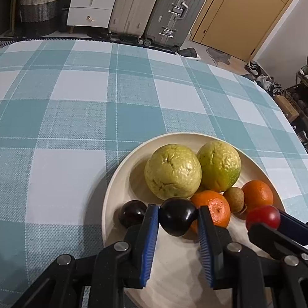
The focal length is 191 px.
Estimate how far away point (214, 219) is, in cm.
15.4
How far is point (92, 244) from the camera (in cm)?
13.6
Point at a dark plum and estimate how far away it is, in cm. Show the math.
Location: (178, 220)
Edge pixels: (165, 230), (187, 199)
Apparent span = √((187 - 165)² + (230 - 199)²) = 38 px
True span ≈ 2.4 cm
Distance = focal length × true span / apparent span = 191 × 2.4 / 38 = 12.1 cm
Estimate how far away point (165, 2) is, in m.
1.148
